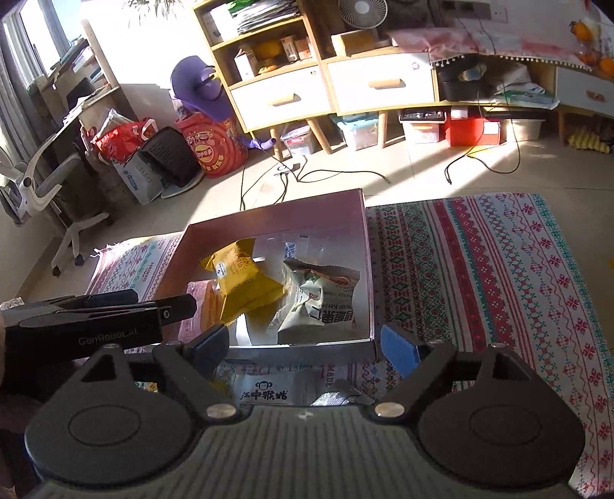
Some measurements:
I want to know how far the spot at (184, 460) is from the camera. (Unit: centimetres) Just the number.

3.9

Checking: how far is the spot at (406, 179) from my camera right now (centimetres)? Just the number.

90.3

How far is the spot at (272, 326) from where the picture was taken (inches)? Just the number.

10.5

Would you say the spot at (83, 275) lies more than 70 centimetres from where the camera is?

yes

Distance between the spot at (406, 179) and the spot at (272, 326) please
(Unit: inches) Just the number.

32.0

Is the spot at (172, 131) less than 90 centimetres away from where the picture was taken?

no

